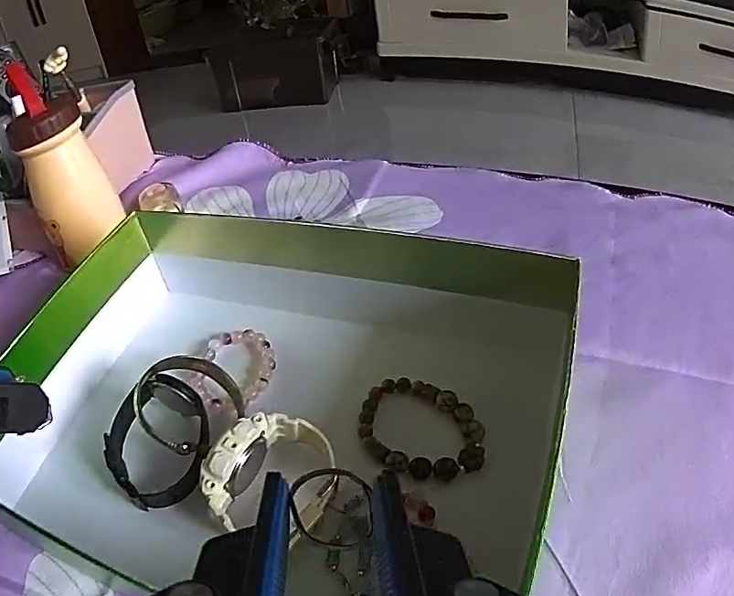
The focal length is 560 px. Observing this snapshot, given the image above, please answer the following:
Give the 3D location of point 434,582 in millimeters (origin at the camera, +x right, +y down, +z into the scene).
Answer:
(11, 43, 78)

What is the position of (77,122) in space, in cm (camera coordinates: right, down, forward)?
(-21.9, -14.0, 37.7)

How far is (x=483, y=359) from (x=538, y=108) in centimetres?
148.0

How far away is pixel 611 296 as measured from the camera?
1.141 feet

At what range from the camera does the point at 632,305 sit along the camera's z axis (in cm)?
34.0

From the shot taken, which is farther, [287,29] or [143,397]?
[287,29]

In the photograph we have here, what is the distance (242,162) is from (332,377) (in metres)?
0.285

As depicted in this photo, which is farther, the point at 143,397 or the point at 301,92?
the point at 301,92

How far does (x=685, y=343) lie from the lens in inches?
12.26

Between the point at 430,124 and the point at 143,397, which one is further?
the point at 430,124

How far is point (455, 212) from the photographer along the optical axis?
17.04 inches

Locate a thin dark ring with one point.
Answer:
(331, 501)

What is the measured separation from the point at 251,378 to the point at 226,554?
0.245 meters

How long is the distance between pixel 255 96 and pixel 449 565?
184.9 cm

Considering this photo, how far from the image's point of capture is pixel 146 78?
7.605 feet

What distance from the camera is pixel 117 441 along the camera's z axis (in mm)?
274

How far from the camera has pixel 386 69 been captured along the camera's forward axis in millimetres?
1797

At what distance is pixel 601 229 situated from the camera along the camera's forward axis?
1.319 ft
